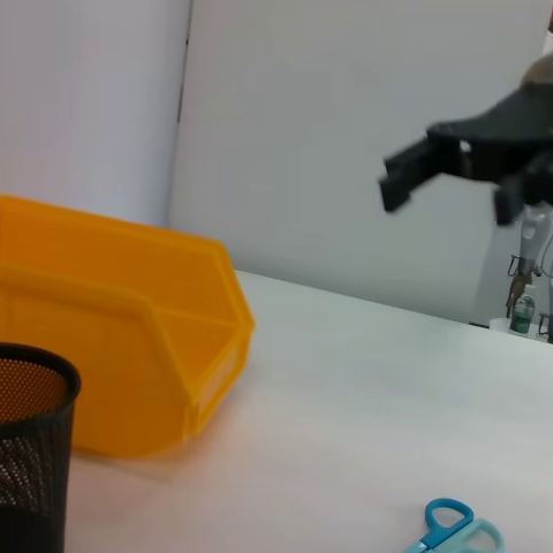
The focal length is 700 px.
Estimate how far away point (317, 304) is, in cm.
78.6
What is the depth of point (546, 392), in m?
0.673
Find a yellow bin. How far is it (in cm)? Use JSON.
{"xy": [139, 304], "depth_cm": 40.4}
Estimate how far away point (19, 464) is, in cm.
30.4
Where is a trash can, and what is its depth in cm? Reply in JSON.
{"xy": [30, 386], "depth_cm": 36.0}
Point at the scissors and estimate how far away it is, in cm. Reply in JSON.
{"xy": [439, 532], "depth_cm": 42.9}
